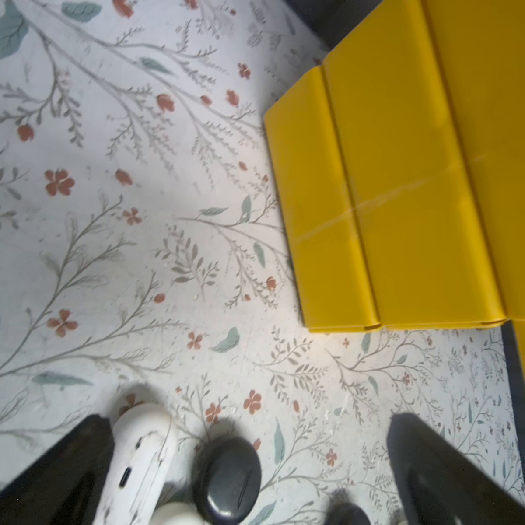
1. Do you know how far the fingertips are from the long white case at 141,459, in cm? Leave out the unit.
9.6
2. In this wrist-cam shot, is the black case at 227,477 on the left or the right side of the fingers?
left
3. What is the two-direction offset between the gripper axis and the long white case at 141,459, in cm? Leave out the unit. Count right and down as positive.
[-5.6, 7.0]
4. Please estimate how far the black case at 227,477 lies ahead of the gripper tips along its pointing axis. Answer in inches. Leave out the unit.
1.9
